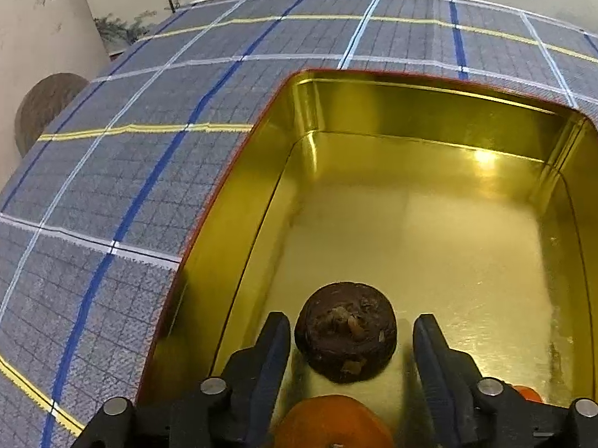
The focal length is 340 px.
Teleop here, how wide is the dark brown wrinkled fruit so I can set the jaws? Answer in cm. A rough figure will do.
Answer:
Approximately 4 centimeters
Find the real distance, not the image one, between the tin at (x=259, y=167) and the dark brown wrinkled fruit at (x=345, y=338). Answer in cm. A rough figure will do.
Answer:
Approximately 9 centimeters
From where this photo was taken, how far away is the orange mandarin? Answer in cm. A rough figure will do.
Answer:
Approximately 9 centimeters
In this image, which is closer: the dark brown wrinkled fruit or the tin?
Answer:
The dark brown wrinkled fruit
